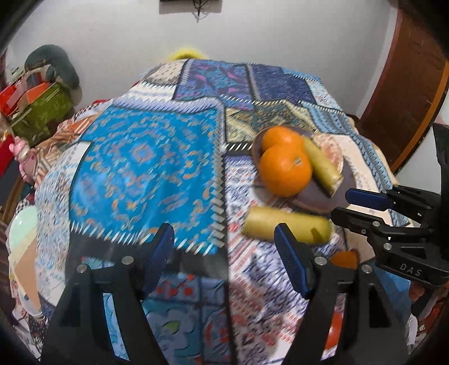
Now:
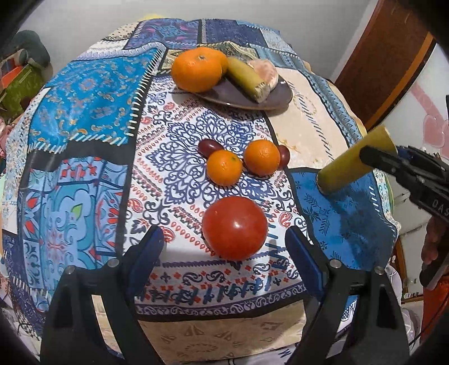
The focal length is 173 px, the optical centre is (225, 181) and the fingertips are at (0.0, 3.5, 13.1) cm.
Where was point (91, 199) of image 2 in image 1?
[192, 319]
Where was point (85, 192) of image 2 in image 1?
[182, 311]
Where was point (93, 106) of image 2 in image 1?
[161, 195]
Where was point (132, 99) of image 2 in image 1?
[210, 194]
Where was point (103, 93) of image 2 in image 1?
[167, 174]
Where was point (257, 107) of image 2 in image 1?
[331, 204]
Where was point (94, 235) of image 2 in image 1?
[203, 350]
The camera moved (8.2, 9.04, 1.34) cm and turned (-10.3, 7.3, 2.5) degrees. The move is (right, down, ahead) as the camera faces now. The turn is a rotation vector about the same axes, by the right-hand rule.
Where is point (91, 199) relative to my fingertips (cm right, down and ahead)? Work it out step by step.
Same point in image 1: (192, 319)
Lens distortion: too large to triangulate
Depth by eye ≈ 12.5 cm
Right of the camera ≈ -12.5 cm
Down from the camera ≈ 1.7 cm
Offset = (right, down, depth) - fingertips = (-12.5, 1.7, 12.5) - (0.0, 3.5, 13.1) = (-12.5, -1.8, -0.6) cm
Between the fingers? no
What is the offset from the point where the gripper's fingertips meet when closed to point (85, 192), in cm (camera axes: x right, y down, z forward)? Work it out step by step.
Same point in image 1: (182, 311)
Lens distortion: too large to triangulate
Depth by eye ≈ 12.6 cm
Right of the camera ≈ -13.4 cm
Down from the camera ≈ 1.1 cm
Offset = (right, down, depth) - fingertips = (-13.4, 1.1, 12.6) - (0.0, 3.5, 13.1) = (-13.4, -2.4, -0.5) cm
Between the fingers? no
